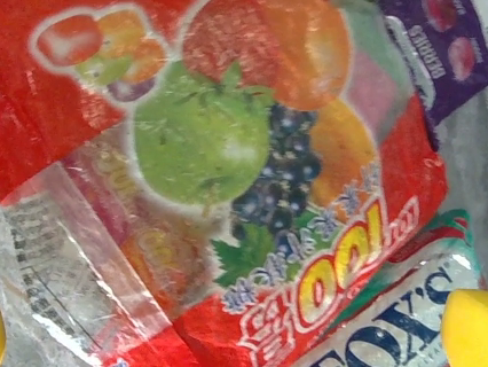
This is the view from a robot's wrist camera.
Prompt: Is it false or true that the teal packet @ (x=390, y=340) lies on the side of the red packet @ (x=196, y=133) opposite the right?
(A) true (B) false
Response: (B) false

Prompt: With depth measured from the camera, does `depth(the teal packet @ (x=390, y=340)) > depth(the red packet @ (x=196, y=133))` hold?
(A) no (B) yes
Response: (B) yes

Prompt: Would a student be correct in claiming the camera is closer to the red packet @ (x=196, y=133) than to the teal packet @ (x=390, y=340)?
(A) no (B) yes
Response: (B) yes

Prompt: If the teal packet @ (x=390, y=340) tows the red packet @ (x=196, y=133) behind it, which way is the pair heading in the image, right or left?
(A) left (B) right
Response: (B) right

